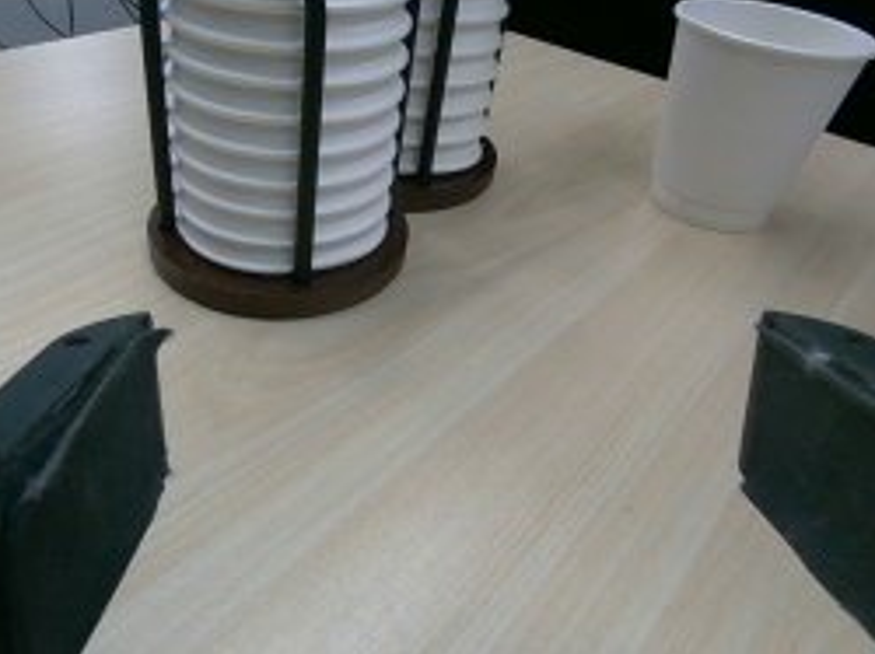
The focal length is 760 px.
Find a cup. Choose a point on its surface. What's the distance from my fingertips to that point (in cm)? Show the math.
Where the fingertips would meet: pixel (460, 348), depth ≈ 11.4 cm
Cup: pixel (768, 61), depth ≈ 31.7 cm
Forward = object depth − fingertip depth = 31.7 − 11.4 = 20.3 cm
Right of the fingertips ≈ 14.7 cm
Down from the fingertips ≈ -10.7 cm
Distance = √(forward² + right² + down²) = √(20.3² + 14.7² + (-10.7)²) = 27.3 cm
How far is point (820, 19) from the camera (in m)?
0.370
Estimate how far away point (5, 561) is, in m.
0.063
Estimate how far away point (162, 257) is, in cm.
28.6
